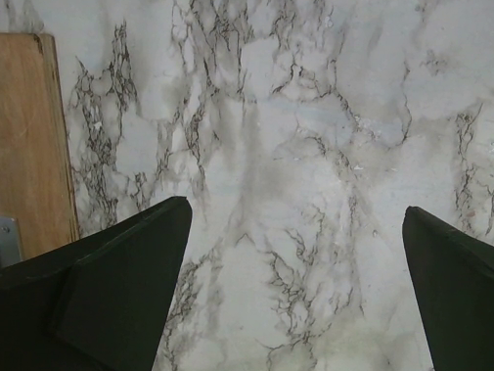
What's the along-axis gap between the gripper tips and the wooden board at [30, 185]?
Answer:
approx. 13.1 cm
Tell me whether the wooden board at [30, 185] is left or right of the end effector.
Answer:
left
